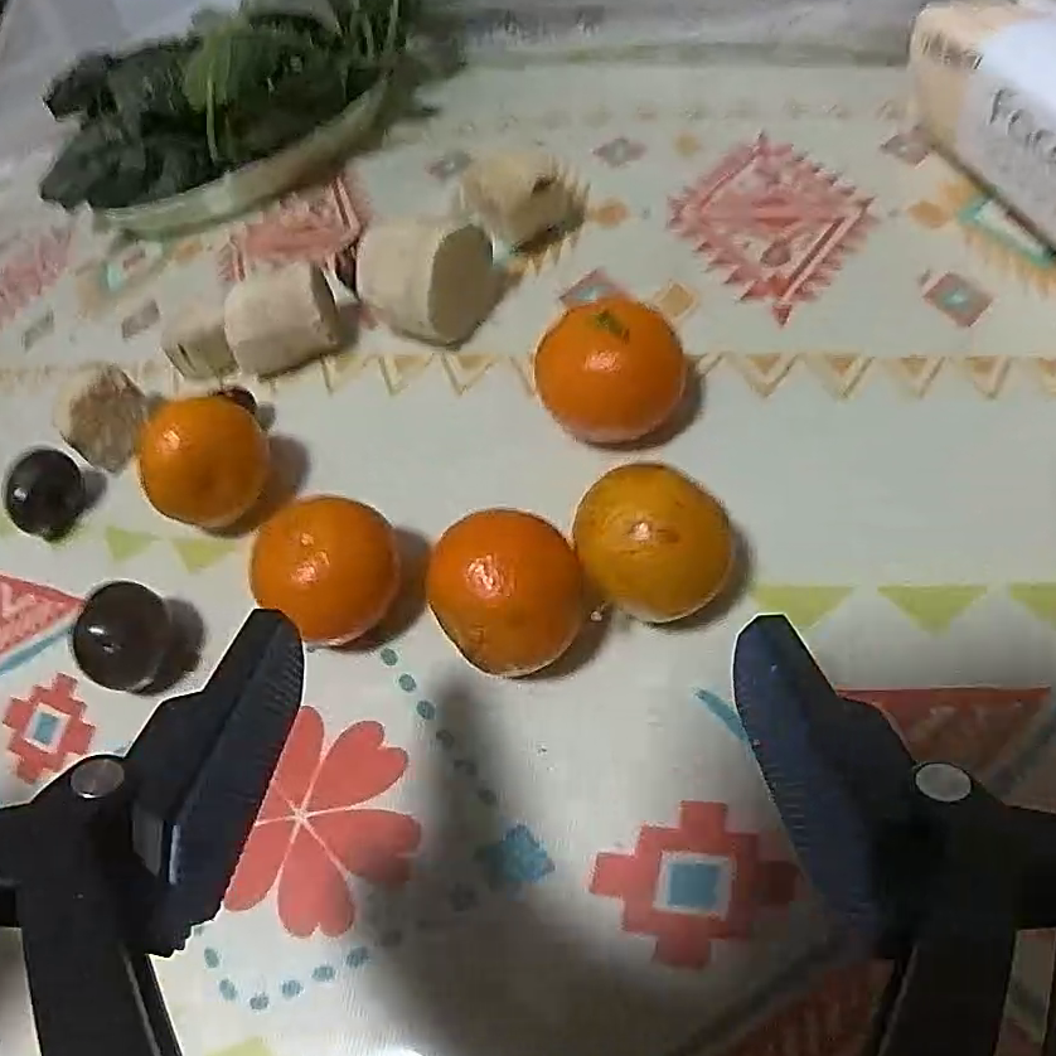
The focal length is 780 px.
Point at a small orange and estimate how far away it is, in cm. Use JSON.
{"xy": [509, 599], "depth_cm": 13.8}
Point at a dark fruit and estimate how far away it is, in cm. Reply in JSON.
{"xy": [47, 485], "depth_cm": 20.4}
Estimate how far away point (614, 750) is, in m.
0.141
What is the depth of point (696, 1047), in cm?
9.9
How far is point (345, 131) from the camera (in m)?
0.321
